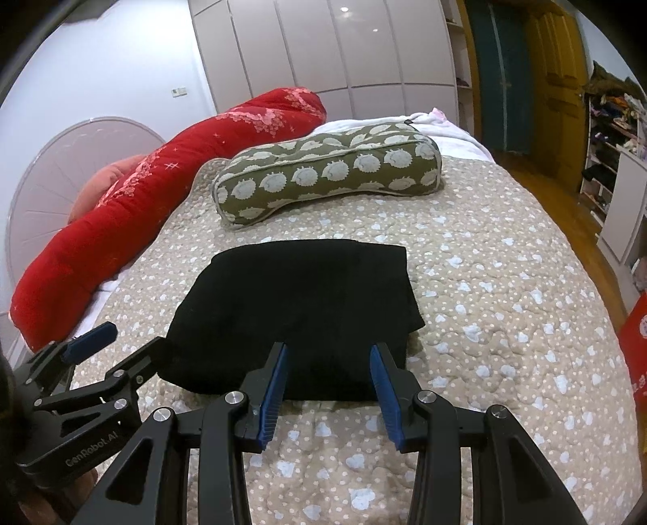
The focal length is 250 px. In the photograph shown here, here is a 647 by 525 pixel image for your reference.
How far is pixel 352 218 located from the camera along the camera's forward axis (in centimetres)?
36.6

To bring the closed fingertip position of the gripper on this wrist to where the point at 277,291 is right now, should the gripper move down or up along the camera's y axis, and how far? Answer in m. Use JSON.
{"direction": "up", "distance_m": 0.032}

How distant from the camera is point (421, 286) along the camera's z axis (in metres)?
0.24

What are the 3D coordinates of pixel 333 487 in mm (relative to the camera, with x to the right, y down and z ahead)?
(6, 138, 130)

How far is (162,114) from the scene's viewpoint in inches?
49.96

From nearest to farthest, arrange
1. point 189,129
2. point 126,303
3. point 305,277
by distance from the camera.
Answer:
point 305,277
point 126,303
point 189,129

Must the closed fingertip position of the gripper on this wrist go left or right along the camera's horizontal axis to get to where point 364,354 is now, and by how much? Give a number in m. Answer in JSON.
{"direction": "right", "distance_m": 0.026}

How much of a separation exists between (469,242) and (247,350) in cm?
27.7

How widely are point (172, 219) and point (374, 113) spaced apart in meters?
1.85

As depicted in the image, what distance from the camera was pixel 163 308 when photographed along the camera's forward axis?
12.03 inches

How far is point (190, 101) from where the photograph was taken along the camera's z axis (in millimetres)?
1512

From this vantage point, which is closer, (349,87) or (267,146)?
(267,146)

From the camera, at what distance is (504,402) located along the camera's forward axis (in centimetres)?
14.1

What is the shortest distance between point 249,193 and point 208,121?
0.52 meters

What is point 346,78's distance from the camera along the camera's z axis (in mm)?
1466

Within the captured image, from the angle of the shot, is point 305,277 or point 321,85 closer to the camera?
point 305,277

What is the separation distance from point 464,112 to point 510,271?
2669 mm

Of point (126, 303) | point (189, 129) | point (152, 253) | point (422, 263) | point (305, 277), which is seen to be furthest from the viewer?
point (189, 129)

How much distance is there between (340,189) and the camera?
1.280 ft

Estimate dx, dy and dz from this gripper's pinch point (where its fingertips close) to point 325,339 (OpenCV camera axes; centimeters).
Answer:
(0.0, 0.1, 4.5)

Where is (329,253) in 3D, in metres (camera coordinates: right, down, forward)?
(0.004, -0.029, 0.218)

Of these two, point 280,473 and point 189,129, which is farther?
point 189,129

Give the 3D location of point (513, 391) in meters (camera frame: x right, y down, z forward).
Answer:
(0.150, 0.084, 0.143)

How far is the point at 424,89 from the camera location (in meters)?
1.37

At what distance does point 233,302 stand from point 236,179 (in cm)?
26.4

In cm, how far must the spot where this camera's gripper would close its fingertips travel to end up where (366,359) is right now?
4.1

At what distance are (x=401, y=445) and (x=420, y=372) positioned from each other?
0.420ft
